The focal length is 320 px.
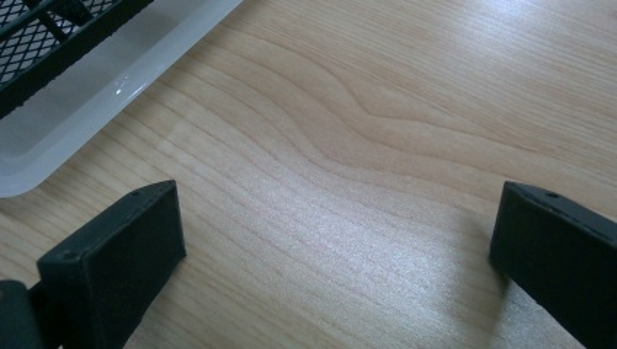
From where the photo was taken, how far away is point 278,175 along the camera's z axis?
0.135m

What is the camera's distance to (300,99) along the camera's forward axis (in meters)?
0.149

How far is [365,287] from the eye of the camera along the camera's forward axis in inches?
4.62

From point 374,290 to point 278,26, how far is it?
0.136 meters

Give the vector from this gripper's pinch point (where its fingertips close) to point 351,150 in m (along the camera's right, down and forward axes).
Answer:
(0.010, -0.017, 0.026)

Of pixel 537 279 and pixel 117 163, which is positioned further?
pixel 117 163

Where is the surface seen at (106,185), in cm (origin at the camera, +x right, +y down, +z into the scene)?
(-8.6, 0.5, 13.5)

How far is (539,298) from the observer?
0.079m

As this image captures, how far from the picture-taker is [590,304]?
0.067 meters

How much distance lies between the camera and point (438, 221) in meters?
0.126

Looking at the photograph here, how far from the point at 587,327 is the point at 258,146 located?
0.389 feet

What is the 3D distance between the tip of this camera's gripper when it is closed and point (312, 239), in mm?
24

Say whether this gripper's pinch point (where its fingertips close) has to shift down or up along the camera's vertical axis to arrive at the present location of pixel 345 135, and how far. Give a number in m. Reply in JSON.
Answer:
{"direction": "up", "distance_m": 0.024}

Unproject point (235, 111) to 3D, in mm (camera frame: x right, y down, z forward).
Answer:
(-34, -29, 147)

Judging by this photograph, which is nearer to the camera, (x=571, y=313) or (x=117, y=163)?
(x=571, y=313)

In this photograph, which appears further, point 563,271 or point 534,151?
point 534,151

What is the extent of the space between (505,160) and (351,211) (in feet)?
0.232

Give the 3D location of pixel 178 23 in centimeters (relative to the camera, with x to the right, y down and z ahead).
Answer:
(-6.6, -7.7, 16.0)

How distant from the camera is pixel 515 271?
86 mm

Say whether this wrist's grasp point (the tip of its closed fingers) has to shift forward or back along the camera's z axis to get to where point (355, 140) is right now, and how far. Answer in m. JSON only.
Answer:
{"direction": "forward", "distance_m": 0.028}

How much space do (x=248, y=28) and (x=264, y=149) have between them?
0.072 m

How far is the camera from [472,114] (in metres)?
0.144

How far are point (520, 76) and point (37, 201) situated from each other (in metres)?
0.225

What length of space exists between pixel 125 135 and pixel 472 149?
15.5 cm

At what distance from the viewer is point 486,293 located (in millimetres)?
115
